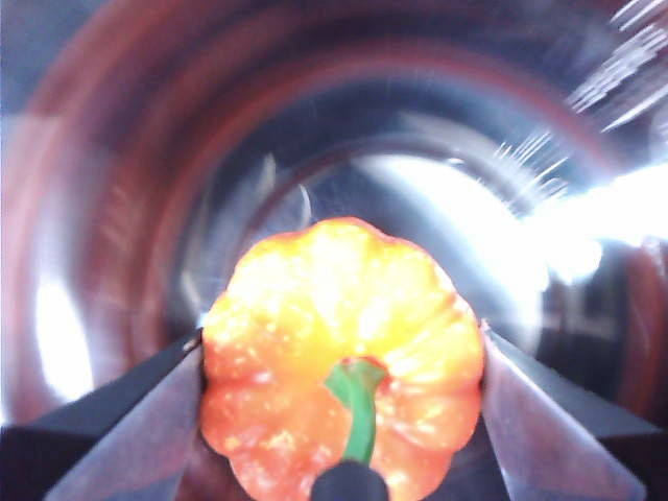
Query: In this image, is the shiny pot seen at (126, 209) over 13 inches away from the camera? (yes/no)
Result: No.
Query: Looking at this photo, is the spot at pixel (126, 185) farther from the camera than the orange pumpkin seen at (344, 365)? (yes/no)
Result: Yes.
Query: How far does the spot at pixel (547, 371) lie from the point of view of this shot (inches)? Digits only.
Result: 4.1
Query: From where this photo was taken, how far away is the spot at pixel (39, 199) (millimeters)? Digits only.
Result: 148
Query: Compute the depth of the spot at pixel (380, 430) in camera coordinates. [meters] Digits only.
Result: 0.115
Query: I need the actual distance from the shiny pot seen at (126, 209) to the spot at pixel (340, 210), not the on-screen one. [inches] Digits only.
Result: 3.1
